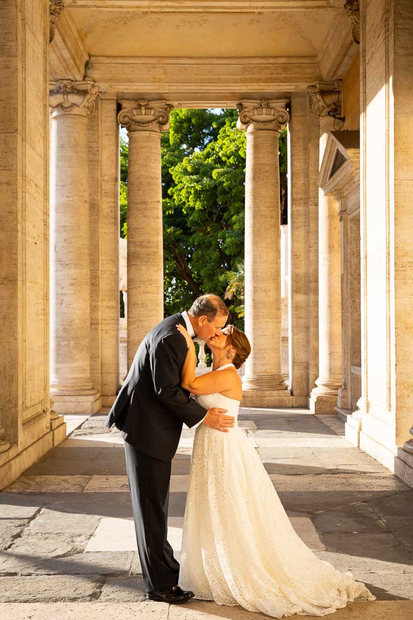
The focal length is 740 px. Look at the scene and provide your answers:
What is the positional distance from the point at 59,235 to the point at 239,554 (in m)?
16.6

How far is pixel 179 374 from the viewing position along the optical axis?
22.8 ft

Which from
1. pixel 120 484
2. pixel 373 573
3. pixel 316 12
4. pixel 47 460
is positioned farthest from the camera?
pixel 316 12

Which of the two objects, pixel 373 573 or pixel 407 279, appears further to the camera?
pixel 407 279

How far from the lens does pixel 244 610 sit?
22.1 ft

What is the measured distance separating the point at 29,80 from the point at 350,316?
10.4 m

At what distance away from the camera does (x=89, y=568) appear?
26.2 feet

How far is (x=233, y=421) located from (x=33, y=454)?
7.96 metres

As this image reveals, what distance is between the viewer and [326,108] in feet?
76.2

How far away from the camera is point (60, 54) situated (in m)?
21.1

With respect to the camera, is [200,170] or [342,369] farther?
[200,170]

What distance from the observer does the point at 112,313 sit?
24092 mm

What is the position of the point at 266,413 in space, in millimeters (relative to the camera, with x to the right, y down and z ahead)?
(1787, 3085, 22045)

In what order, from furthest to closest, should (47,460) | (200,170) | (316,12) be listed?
(200,170) > (316,12) > (47,460)

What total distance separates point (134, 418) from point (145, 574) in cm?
147

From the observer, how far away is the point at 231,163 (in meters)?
46.8

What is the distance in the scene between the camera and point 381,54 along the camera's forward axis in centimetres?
1462

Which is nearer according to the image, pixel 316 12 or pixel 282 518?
pixel 282 518

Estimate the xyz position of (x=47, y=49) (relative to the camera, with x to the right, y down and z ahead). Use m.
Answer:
(-3.50, -5.74, 16.38)

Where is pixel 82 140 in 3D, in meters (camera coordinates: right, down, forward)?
(-3.81, -5.21, 22.81)

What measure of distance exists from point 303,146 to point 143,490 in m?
19.3

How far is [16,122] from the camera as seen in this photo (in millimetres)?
13490

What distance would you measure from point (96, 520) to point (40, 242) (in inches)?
276
